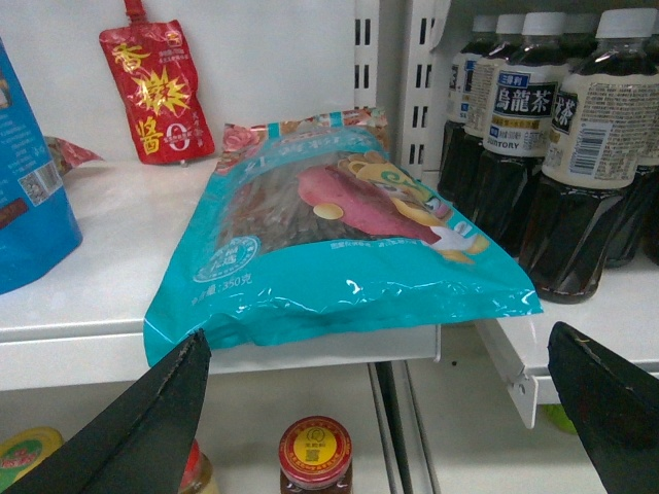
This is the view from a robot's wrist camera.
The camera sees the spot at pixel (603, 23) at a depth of 26.1cm.
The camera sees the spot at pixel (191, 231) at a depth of 30.1cm.
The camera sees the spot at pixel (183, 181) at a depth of 44.5cm.
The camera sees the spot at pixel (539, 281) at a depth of 33.5cm.
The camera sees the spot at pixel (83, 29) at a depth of 44.6cm.
